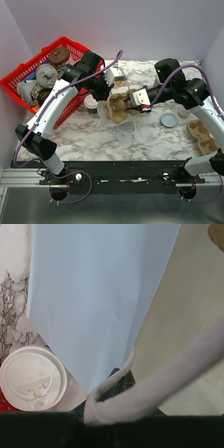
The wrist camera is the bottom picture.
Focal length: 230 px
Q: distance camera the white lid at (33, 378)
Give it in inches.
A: The camera is 11.7 in from the white lid at (33, 378).
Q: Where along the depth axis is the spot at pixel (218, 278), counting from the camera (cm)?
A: It's roughly 38.8 cm from the lens.
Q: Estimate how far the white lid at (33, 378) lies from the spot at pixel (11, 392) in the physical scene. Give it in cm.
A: I'd say 3.4 cm.
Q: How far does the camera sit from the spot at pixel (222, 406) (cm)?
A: It's roughly 41.5 cm from the lens.
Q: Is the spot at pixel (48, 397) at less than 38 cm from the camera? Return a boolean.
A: True
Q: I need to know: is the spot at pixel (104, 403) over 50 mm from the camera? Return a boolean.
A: True
